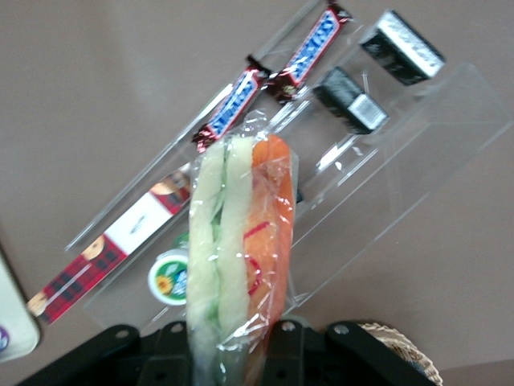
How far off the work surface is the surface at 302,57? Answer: It's 4.6 centimetres up.
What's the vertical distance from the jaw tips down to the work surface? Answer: The tips are 31.6 centimetres up.
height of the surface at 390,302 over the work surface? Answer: It's 0.0 centimetres up.
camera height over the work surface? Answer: The camera is at 45.7 centimetres.
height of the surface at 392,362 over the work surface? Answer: Its height is 38.2 centimetres.
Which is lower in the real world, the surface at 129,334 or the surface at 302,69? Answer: The surface at 302,69 is lower.
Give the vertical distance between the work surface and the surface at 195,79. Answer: It's 0.0 centimetres up.
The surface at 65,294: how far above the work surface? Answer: Its height is 11.2 centimetres.
